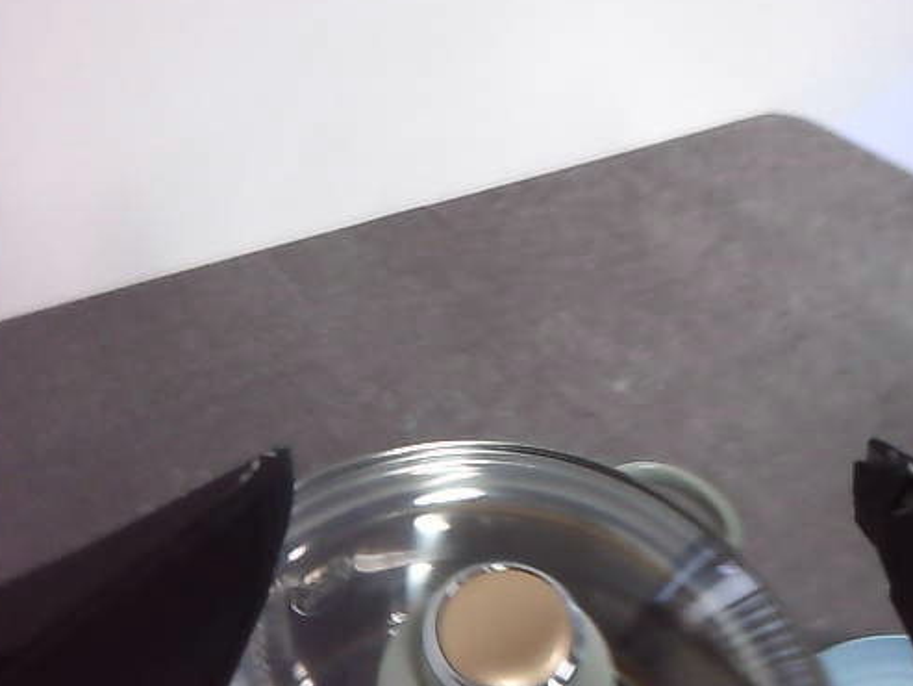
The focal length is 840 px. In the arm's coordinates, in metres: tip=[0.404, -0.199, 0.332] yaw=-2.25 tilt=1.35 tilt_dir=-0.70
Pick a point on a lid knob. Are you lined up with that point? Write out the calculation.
Lid knob: pixel (500, 653)
Where the gripper would land if it went straight down: below the image
Offset right in the image ≈ -0.009 m
Offset up in the image ≈ 0.049 m
Image right, in the arm's axes = (cos(yaw), sin(yaw)) = (cos(-2.25), sin(-2.25)) = (-0.628, -0.778)
Image up, in the arm's axes = (-sin(yaw), cos(yaw)) = (0.778, -0.628)
Move = offset right × image right + offset up × image up = -0.009 × (-0.628, -0.778) + 0.049 × (0.778, -0.628) = (0.044, -0.024) m
New position = tip + move = (0.404, -0.199) + (0.044, -0.024) = (0.448, -0.223) m
Distance to move = √(0.044² + (-0.024)²) = 0.050 m
Lined up (within 0.02 m)? 0.050 ≥ 0.02, so no
